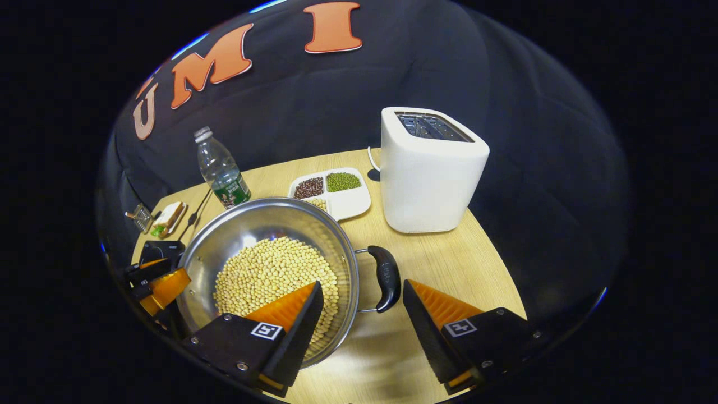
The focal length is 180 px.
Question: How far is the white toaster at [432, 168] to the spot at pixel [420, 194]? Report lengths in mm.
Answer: About 40 millimetres.

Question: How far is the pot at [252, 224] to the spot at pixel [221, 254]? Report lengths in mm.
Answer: About 86 millimetres.

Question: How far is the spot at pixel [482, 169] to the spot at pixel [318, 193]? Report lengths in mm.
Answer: About 293 millimetres.

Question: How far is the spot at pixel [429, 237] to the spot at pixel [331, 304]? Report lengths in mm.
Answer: About 178 millimetres.

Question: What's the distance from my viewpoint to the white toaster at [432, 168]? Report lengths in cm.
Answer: About 17.9 centimetres.

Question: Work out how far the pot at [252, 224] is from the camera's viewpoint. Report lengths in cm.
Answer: About 25.3 centimetres.

